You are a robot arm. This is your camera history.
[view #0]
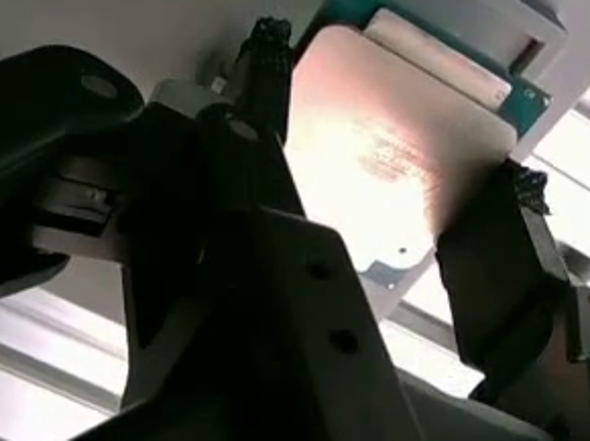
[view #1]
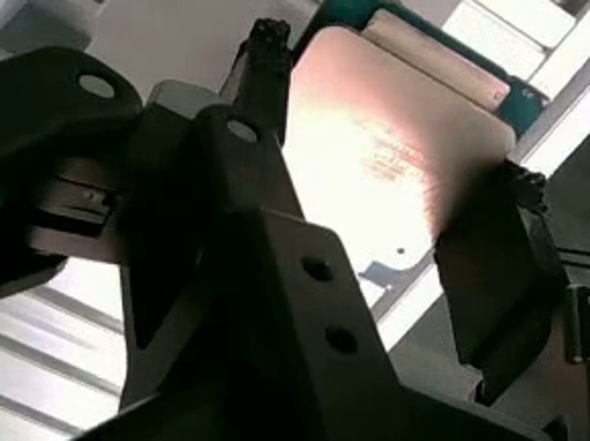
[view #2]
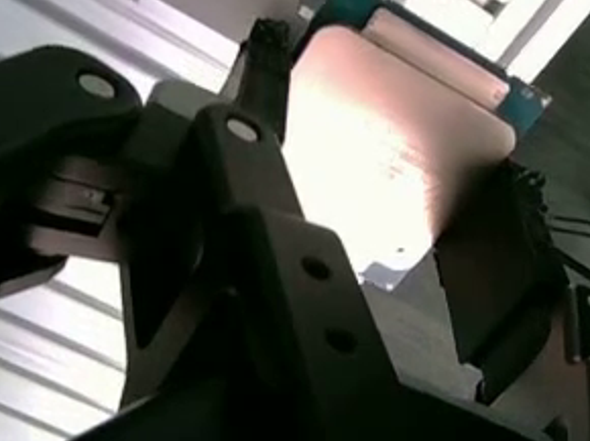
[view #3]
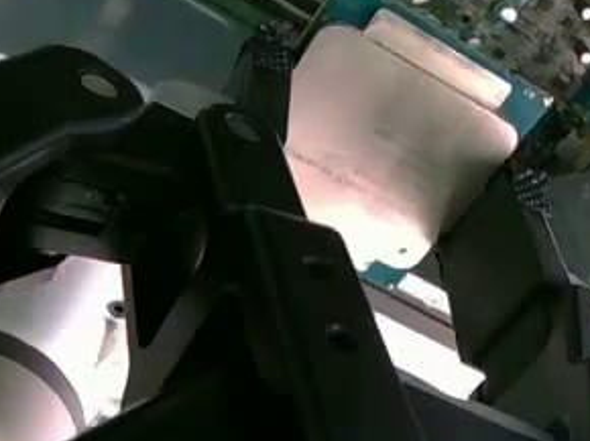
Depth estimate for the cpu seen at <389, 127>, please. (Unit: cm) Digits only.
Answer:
14.3
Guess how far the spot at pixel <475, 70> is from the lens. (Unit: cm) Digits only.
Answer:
13.8
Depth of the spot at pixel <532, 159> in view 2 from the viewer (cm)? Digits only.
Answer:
140.1
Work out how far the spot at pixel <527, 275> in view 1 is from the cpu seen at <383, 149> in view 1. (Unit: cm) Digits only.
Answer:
3.4
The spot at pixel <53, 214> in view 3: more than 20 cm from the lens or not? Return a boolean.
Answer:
false
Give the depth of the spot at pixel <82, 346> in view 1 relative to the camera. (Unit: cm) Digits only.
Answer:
40.4
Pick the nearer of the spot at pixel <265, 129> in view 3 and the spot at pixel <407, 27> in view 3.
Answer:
spot at pixel <265, 129> in view 3
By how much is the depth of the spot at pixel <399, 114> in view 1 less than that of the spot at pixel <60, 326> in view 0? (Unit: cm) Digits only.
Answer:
10.1
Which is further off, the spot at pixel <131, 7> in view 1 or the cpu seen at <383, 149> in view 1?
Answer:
spot at pixel <131, 7> in view 1
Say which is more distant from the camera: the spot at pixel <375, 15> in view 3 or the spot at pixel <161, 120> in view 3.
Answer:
spot at pixel <375, 15> in view 3
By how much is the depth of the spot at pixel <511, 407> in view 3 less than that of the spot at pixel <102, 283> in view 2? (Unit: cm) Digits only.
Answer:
38.2
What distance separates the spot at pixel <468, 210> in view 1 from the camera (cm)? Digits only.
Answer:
15.1
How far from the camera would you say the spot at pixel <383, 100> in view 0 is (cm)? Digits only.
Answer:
13.9
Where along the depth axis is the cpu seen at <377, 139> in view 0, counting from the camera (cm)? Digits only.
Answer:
14.3
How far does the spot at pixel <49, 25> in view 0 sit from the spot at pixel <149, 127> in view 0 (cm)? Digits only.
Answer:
8.5
